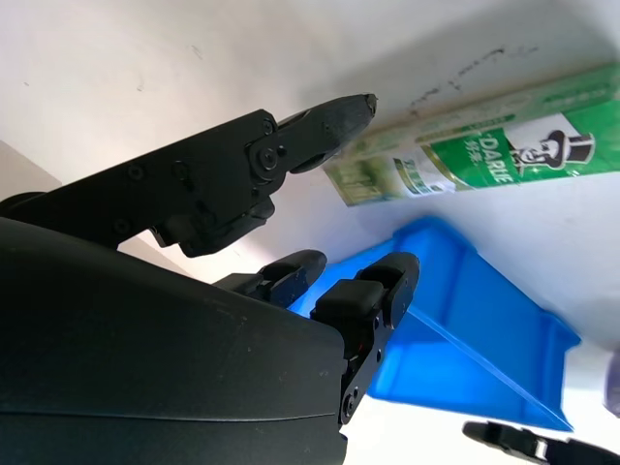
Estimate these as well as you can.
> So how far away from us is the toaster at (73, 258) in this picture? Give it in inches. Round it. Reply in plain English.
I can't answer that: there isn't a toaster in the photo.
